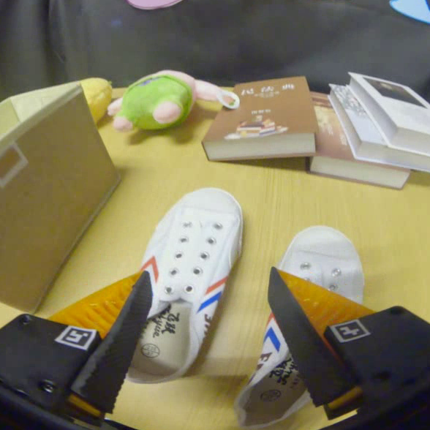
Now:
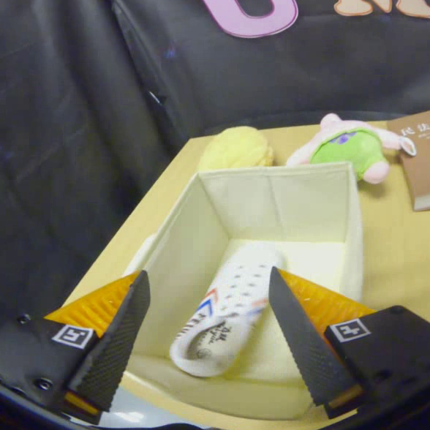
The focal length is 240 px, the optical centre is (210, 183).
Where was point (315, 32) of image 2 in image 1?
[210, 6]
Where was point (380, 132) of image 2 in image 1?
[202, 85]
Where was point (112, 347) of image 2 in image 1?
on the gripper
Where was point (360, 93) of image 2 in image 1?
[235, 64]
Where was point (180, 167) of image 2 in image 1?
hidden
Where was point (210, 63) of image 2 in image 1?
[108, 29]
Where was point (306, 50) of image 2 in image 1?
[191, 20]
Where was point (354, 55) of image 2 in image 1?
[237, 28]
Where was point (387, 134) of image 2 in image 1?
[209, 87]
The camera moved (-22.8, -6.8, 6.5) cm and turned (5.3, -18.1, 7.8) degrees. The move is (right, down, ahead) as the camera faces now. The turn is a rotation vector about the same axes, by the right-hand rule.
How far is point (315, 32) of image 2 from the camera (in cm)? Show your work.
In image 1: (210, 6)
Lens distortion: too large to triangulate
Depth by eye ≈ 51.5 cm
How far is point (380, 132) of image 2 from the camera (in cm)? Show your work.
In image 1: (202, 85)
Lens distortion: too large to triangulate
Depth by eye ≈ 35.9 cm
